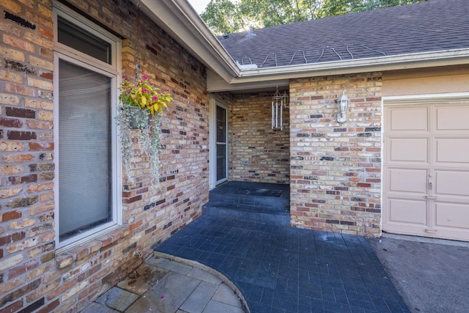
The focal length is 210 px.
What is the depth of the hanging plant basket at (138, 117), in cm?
198.4
